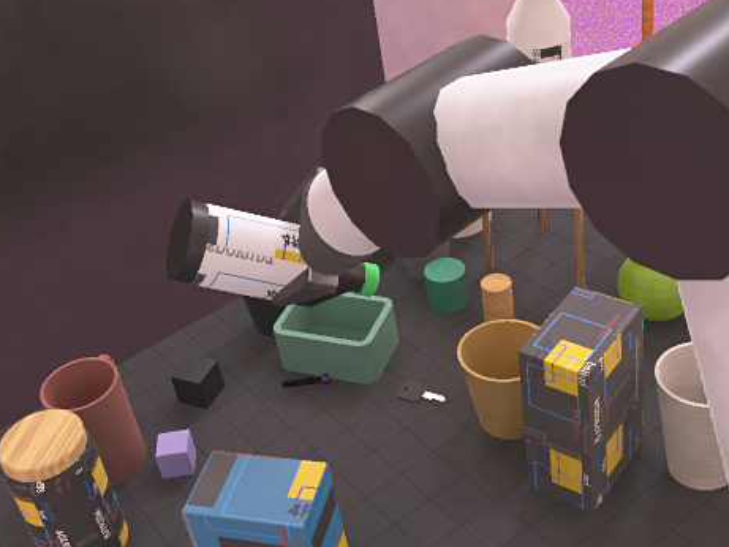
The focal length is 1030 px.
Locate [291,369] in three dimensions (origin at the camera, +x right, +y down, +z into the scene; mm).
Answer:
(-78, 102, 1108)

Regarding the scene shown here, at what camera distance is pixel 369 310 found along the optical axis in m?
1.116

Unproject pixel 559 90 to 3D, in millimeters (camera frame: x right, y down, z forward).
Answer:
(98, -92, 525)

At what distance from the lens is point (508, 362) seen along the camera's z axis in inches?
39.93

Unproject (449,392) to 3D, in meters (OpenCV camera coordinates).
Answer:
(0.085, 0.120, 1.049)

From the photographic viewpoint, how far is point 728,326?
0.493 meters

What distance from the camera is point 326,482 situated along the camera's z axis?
772 millimetres

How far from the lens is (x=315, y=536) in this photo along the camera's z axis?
29.64 inches

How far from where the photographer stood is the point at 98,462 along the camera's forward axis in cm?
89.4

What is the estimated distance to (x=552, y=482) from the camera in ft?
2.998

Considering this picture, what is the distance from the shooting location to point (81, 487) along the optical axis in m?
0.871

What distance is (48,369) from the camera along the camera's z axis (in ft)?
4.507
